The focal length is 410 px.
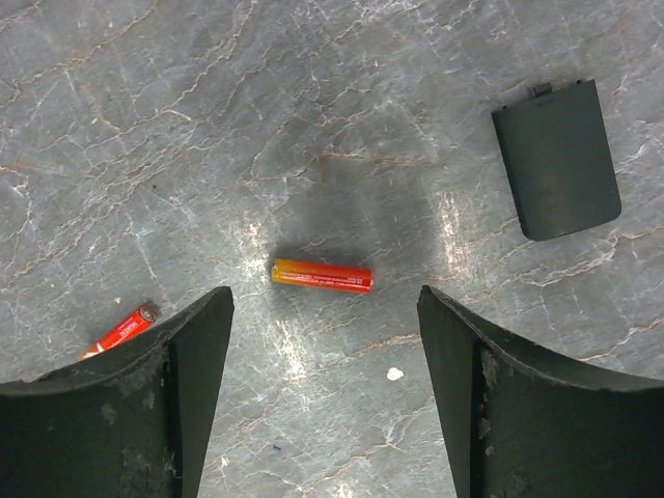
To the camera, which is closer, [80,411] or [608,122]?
[80,411]

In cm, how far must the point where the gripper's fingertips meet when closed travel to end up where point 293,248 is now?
4.0

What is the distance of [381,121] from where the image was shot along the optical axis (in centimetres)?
16.9

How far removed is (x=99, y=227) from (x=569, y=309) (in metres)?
0.216

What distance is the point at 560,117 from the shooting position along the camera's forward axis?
0.158 m

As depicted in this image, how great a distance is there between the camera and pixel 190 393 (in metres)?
0.107

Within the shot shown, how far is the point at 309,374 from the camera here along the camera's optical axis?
0.628 feet

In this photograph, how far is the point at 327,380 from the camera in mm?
191

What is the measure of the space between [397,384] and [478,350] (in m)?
0.102

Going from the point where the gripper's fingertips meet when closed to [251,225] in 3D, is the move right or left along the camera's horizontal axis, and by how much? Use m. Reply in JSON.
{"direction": "left", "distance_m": 0.033}

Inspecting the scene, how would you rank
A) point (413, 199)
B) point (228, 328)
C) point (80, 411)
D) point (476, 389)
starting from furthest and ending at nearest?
point (413, 199)
point (228, 328)
point (476, 389)
point (80, 411)

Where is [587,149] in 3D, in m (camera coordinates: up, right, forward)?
(0.039, 0.102, 0.159)

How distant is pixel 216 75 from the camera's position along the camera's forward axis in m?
0.172

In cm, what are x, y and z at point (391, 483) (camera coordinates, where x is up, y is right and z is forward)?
(-11.5, 3.0, 19.8)

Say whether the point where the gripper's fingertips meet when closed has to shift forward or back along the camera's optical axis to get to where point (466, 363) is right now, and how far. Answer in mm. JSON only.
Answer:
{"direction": "back", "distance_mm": 47}

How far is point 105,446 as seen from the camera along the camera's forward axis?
67mm

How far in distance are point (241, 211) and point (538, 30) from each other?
142mm

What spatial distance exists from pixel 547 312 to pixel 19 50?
25.9cm

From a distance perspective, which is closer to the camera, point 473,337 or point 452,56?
point 473,337

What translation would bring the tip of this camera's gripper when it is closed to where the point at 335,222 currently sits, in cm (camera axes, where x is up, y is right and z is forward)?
(3.0, 0.5, 2.9)

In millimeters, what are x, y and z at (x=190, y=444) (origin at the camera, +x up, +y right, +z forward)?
(-52, -37, 106)

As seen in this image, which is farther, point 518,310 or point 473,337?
point 518,310

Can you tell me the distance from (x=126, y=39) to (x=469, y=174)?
0.516 feet

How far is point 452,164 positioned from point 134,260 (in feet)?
0.494

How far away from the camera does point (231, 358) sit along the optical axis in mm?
194

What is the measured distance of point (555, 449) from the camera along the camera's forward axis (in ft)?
0.208

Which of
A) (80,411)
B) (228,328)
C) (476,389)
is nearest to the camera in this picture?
(80,411)
